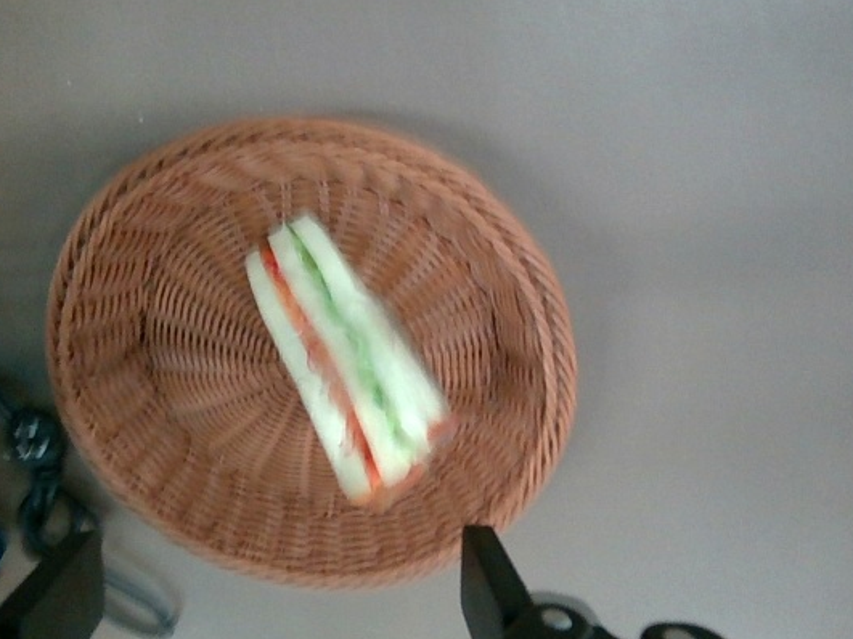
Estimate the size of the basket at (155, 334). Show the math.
True size ≈ 28.9 cm
Edge pixels: (48, 352), (575, 352)
Size in pixels = 575 - 48 = 527 px
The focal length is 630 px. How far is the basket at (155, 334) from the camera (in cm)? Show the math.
Distance from the camera = focal length * true size / size in pixels = 630 * 28.9 / 527 = 34.5 cm
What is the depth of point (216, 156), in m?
0.299
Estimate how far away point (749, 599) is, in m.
0.442
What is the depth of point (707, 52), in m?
0.307
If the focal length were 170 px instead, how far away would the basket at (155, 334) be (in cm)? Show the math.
Distance from the camera = focal length * true size / size in pixels = 170 * 28.9 / 527 = 9.3 cm
